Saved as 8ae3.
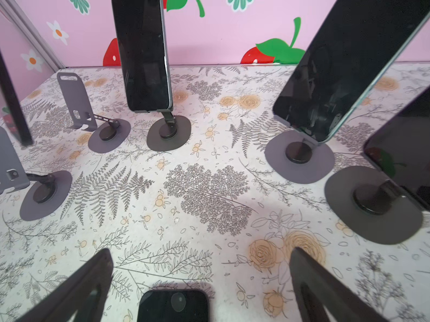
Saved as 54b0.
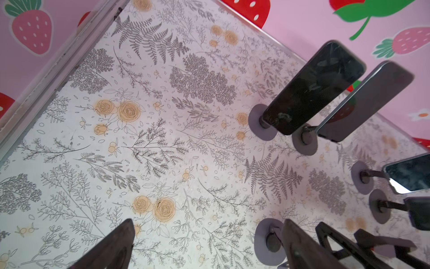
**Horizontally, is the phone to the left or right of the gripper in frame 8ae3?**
right

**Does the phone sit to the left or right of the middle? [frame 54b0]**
right

